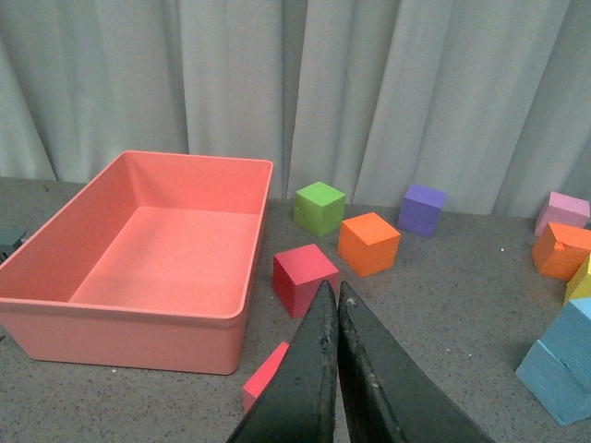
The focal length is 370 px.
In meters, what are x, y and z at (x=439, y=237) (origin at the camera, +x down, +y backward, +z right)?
(0.018, -0.623, 0.245)

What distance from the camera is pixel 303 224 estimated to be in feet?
2.04

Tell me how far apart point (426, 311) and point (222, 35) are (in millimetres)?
501

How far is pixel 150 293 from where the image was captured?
18.80 inches

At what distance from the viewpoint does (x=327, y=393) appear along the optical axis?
6.2cm

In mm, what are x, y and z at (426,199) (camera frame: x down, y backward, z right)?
(-44, -598, 214)

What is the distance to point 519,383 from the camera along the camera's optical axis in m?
0.40

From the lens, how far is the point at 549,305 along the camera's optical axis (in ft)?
1.65

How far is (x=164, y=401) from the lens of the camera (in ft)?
1.17

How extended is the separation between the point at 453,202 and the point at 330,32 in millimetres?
378

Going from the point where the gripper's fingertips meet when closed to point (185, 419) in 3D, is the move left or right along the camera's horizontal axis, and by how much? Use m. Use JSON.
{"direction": "left", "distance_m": 0.114}

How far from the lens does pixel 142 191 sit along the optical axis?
2.071 feet

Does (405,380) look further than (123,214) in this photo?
No

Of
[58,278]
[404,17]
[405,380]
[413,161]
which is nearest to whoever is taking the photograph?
[405,380]

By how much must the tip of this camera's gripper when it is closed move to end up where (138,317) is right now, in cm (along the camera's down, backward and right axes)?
(6.1, -22.2, -14.9)

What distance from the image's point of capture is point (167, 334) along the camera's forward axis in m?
0.34

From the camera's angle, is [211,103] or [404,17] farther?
[211,103]

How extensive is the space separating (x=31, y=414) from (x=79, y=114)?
1.661 feet

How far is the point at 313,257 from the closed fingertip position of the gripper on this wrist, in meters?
0.36

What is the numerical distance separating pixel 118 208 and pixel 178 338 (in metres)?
0.32

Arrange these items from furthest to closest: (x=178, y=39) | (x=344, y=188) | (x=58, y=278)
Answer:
(x=344, y=188), (x=178, y=39), (x=58, y=278)

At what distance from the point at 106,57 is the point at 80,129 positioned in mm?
157

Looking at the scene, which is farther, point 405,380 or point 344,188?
point 344,188

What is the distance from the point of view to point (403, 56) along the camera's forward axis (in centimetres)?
55.4

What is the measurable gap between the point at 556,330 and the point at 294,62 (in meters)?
0.50

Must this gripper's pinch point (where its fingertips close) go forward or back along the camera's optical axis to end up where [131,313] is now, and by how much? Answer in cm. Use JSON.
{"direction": "forward", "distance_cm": 21.6}

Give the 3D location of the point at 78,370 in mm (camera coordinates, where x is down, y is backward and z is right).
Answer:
(150, -380, -226)
